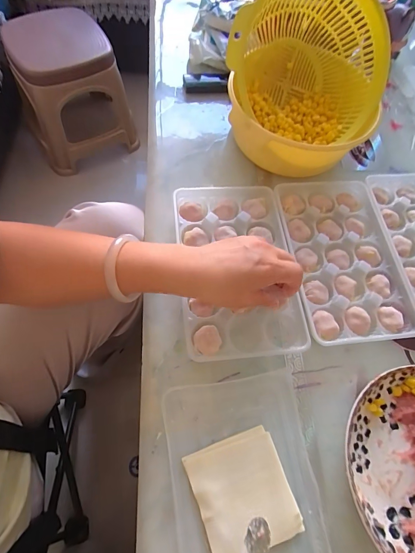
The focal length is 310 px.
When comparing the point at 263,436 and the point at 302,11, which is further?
the point at 302,11

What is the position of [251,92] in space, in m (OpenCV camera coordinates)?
(0.064, -0.274, 0.458)

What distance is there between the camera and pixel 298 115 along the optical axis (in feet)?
1.579

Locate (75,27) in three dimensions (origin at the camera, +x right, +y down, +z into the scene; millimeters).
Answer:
(-352, -658, 798)

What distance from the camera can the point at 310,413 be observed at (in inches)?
13.52

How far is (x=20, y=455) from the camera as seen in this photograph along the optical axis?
36.7cm

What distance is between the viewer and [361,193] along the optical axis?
1.469 feet

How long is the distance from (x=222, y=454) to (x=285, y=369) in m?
0.109

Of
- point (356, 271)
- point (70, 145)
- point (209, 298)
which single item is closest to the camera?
point (209, 298)

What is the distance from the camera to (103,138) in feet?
3.001

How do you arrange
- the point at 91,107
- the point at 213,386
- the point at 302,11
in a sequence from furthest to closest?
the point at 91,107 → the point at 302,11 → the point at 213,386

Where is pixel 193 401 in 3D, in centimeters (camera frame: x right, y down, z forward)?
(-1.5, 13.4, 32.8)

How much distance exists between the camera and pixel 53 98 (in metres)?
0.773

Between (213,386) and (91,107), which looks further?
(91,107)

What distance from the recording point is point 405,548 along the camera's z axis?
29.2 cm

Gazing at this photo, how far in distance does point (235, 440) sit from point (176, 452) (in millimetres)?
61

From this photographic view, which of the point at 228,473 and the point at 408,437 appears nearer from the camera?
the point at 228,473

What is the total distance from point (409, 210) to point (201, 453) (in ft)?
1.418

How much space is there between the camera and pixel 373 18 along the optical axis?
413mm

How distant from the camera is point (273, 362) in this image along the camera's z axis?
1.175 feet

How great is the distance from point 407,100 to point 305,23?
0.270 m

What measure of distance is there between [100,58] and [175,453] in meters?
0.875

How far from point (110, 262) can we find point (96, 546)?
2.052 feet
